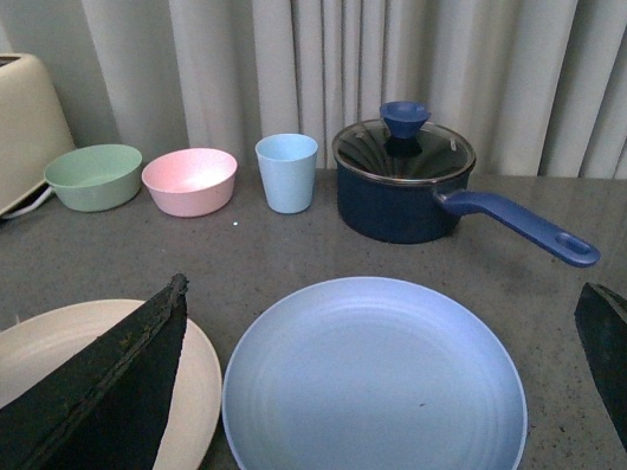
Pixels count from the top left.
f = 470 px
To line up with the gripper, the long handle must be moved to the left in this image.
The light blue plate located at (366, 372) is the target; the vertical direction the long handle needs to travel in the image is down.
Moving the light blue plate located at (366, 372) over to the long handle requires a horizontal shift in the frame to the right.
